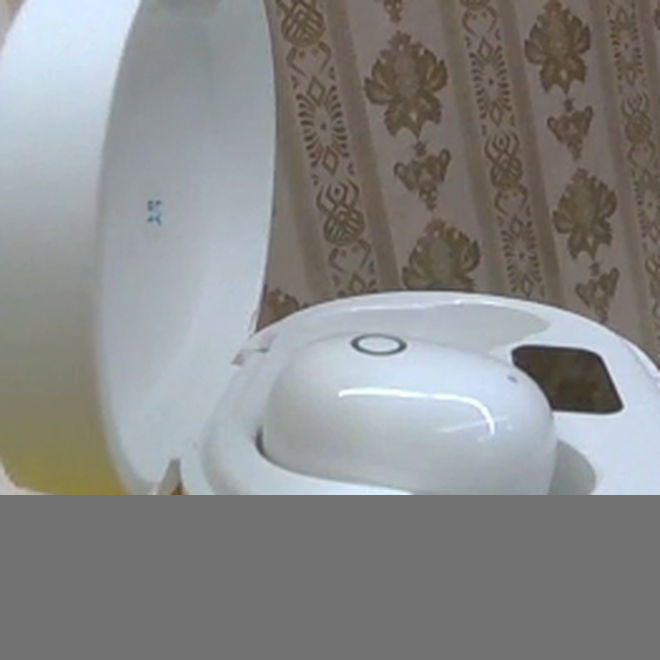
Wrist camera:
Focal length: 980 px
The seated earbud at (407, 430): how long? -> 2.0 centimetres
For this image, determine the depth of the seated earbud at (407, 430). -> 6.4 centimetres
